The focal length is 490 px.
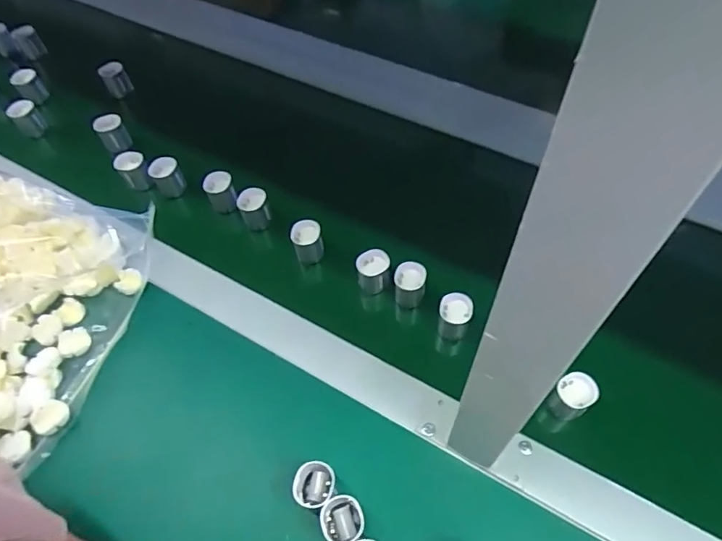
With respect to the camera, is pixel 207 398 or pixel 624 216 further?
pixel 207 398

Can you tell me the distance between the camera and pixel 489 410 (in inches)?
10.70

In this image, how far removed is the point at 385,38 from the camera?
47.89 inches

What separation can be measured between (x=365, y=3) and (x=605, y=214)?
3.591ft

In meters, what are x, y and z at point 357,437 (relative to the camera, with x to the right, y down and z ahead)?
(-0.002, 0.135, 0.396)

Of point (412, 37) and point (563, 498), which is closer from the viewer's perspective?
point (563, 498)

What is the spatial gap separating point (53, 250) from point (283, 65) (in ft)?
1.353

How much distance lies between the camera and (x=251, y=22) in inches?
30.86

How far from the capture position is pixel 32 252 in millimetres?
491

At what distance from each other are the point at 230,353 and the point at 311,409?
95 millimetres

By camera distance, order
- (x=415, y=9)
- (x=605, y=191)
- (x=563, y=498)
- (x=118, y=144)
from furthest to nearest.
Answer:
(x=415, y=9) → (x=118, y=144) → (x=563, y=498) → (x=605, y=191)

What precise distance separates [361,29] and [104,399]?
1.040m

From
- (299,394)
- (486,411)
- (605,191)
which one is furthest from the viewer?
(299,394)

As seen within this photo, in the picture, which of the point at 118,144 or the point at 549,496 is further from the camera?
the point at 118,144

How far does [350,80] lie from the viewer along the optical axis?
72.3 centimetres

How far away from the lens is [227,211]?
562 millimetres

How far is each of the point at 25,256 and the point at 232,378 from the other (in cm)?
24.8

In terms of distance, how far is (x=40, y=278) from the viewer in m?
0.480

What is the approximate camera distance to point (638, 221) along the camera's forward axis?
0.127 m

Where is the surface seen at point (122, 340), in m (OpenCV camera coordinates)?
(-0.222, 0.065, 0.464)

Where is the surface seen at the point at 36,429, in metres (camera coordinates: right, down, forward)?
(-0.268, 0.132, 0.414)

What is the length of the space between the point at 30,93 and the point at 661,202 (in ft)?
2.755

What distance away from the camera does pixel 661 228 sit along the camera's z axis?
0.410ft
